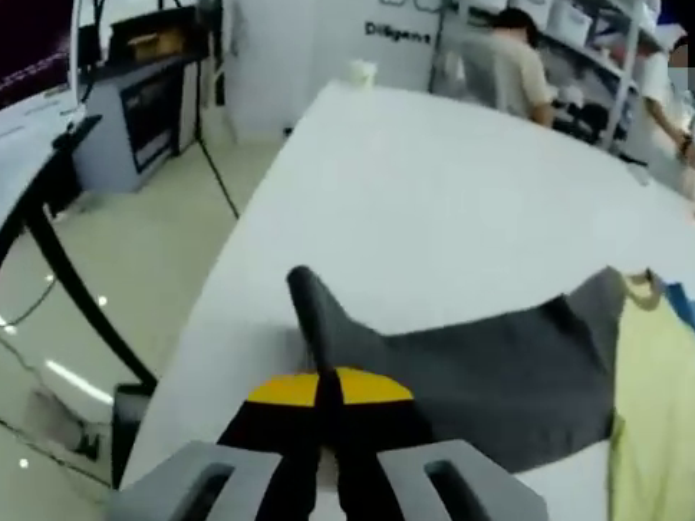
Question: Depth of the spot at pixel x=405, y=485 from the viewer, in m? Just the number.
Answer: 0.05

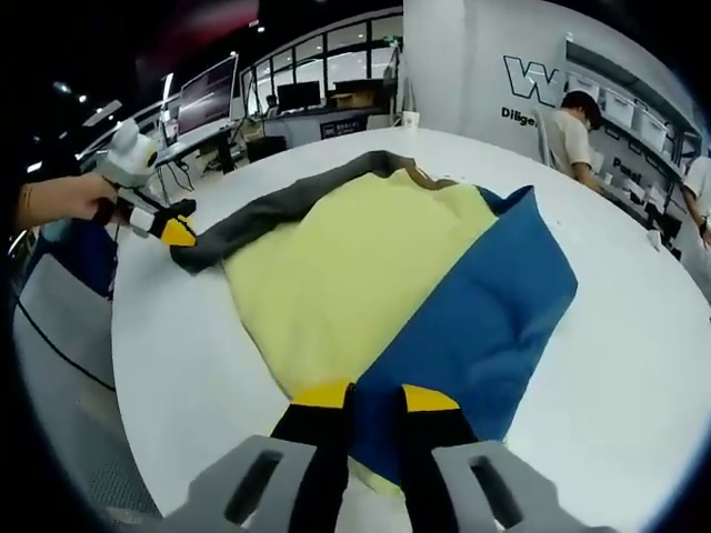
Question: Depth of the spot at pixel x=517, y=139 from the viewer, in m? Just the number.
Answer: 1.77

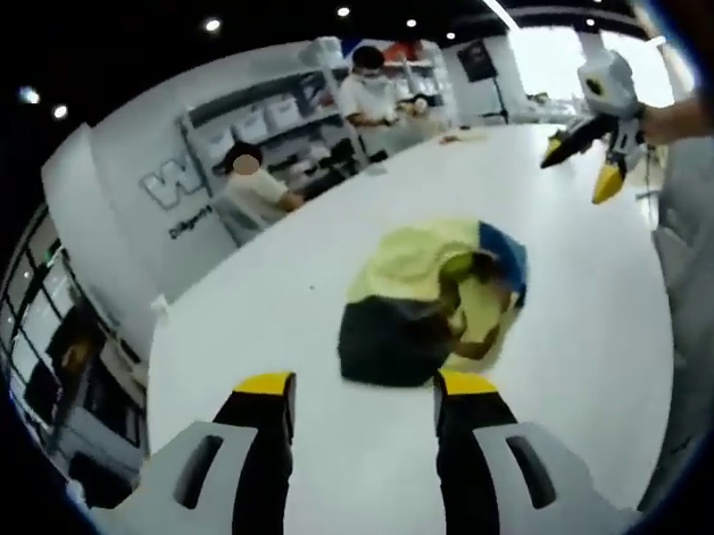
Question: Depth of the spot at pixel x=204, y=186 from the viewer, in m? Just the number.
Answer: 2.09

